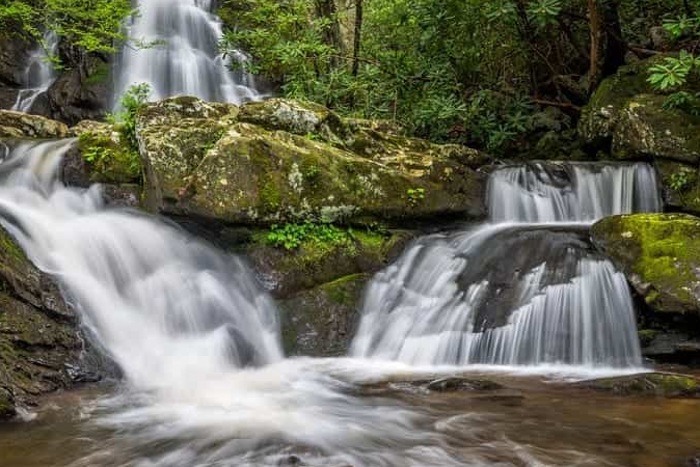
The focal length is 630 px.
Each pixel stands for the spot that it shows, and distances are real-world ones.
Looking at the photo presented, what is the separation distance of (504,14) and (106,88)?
10360 mm

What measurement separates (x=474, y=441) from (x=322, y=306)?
290 centimetres

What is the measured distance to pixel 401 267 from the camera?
7119 millimetres

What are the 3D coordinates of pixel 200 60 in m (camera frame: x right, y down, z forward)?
(-3.80, -4.41, 15.88)

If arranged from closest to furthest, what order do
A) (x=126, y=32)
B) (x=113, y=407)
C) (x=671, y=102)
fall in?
1. (x=113, y=407)
2. (x=671, y=102)
3. (x=126, y=32)

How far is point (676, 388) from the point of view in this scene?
15.9 ft

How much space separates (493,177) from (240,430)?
5356 millimetres

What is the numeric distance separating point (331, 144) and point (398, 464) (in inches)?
187

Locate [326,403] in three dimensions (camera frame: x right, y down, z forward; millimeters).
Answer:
(-183, 1307, 4958)

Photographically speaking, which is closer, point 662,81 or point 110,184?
point 662,81

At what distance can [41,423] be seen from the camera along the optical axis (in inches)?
161

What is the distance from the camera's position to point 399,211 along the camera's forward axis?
7387mm

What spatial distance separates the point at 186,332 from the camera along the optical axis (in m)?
6.22

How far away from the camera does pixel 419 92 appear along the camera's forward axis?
10.7 m

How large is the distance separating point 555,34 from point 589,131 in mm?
2019

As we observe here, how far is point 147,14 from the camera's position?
54.9 ft

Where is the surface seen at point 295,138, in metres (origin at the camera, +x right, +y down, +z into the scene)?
(-0.64, -1.12, 7.36)

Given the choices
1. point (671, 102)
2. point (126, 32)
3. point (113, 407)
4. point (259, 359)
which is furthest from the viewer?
point (126, 32)

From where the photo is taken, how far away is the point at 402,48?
10.9 metres

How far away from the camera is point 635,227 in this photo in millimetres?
6235

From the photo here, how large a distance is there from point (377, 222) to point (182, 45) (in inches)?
436

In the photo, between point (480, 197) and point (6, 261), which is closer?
point (6, 261)
